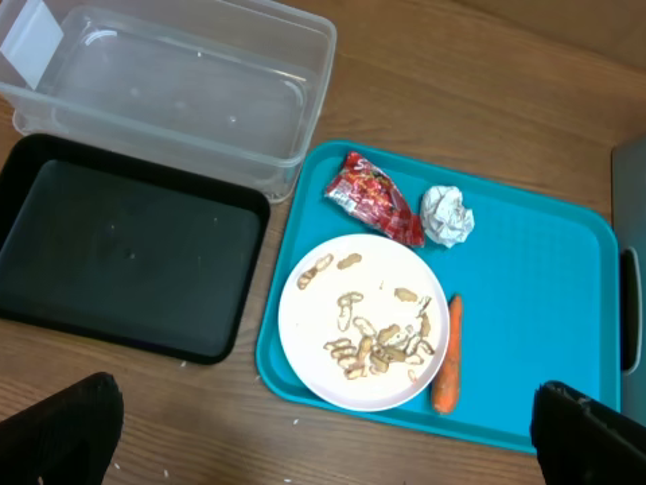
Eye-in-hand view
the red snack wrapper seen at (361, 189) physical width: 55 millimeters
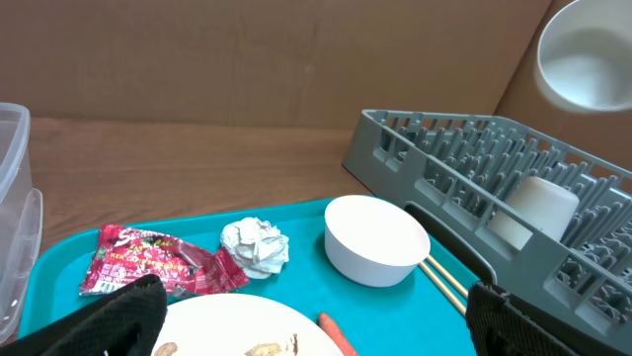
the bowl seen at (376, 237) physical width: 118 millimeters
